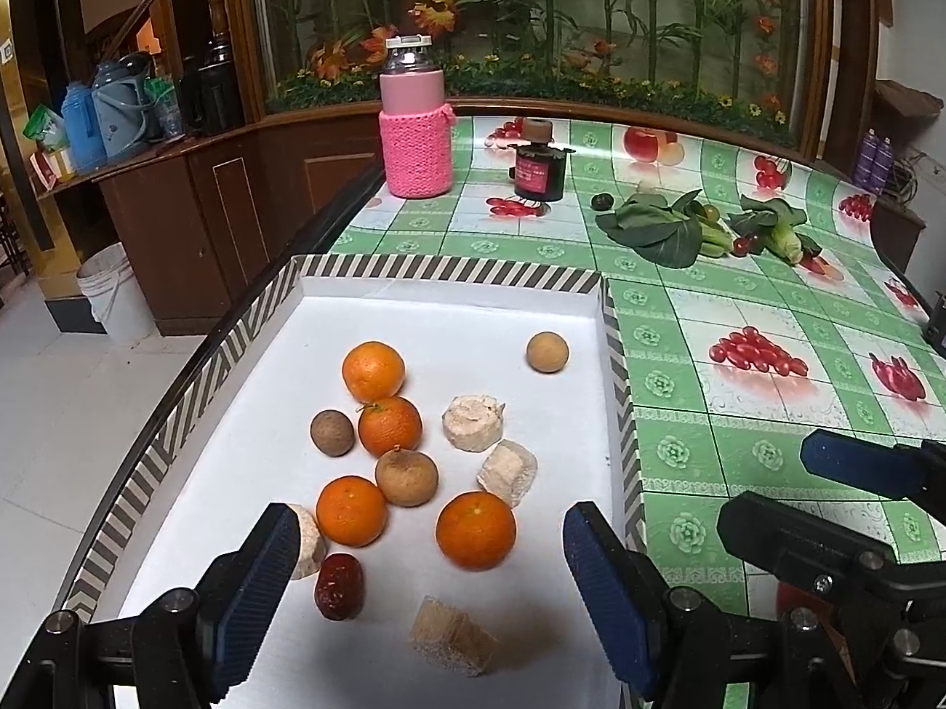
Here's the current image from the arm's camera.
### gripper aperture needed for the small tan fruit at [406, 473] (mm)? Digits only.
27

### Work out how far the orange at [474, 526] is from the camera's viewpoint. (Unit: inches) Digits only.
6.6

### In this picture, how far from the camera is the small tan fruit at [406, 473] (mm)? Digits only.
191

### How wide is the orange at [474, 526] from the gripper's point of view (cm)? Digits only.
3.1

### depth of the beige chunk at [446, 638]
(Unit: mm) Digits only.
136

